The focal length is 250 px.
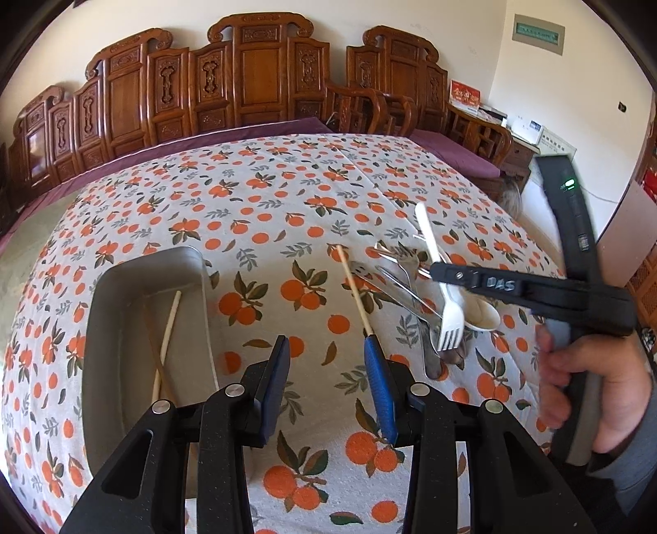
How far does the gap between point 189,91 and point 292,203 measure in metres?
1.083

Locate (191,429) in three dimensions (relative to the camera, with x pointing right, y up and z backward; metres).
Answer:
(-0.044, -0.048, -0.062)

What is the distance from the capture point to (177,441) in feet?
0.189

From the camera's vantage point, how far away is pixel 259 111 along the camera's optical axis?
1004mm

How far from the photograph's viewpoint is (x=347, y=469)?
0.150 meters

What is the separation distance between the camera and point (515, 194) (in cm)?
135.3

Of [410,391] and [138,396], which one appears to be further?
[138,396]

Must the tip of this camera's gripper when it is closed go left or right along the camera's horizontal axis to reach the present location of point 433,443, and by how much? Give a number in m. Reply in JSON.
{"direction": "right", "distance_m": 0.029}

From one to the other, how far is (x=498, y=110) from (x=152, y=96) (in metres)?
2.283

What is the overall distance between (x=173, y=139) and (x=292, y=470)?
135.5 centimetres

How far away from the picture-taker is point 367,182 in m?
0.437

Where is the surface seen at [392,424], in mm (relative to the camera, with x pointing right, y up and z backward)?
(20, -46, -68)

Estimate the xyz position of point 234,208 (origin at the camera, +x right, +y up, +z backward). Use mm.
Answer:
(-139, 105, -347)

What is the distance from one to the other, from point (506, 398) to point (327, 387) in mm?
186

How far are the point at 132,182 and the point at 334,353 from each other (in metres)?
0.555

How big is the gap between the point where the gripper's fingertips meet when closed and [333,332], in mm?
100

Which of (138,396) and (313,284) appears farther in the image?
(313,284)

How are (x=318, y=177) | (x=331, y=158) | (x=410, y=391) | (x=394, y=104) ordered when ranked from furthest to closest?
(x=394, y=104) > (x=331, y=158) > (x=318, y=177) > (x=410, y=391)

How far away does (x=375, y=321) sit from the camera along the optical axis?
24.2cm

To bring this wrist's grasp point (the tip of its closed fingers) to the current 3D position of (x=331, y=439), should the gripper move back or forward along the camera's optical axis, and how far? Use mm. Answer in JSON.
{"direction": "forward", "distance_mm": 35}

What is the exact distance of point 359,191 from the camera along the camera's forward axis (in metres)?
0.410

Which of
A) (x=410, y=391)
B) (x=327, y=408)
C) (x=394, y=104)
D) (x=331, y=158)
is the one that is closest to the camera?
(x=410, y=391)

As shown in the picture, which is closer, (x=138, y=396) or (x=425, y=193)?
(x=138, y=396)

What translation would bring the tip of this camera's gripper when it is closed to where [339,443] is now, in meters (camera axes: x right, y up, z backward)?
(0.009, -0.091, -0.033)

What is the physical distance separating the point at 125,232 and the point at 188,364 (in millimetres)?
268

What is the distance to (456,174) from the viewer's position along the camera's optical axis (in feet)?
1.791

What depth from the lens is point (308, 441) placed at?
163mm
